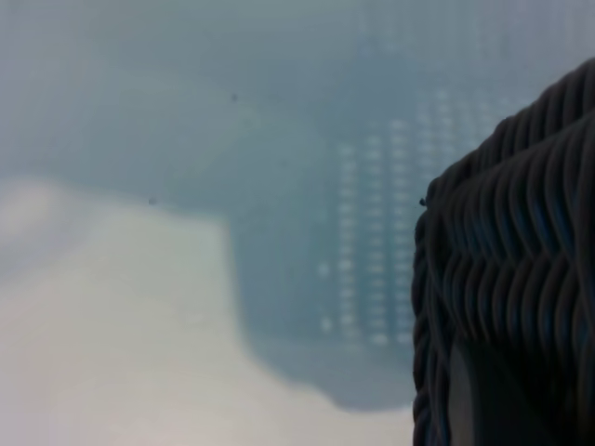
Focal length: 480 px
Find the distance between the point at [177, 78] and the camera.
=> Somewhere near 0.184 meters.
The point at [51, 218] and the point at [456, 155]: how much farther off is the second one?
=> 0.038 meters farther.
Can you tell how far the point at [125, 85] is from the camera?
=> 0.179 meters, roughly.
